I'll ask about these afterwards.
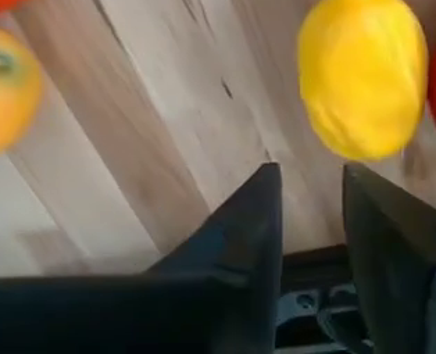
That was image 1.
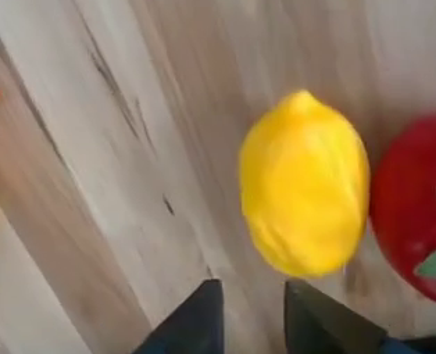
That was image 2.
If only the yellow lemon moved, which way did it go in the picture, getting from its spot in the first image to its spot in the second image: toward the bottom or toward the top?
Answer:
toward the bottom
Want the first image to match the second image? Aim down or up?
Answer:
up
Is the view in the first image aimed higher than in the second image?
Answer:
no
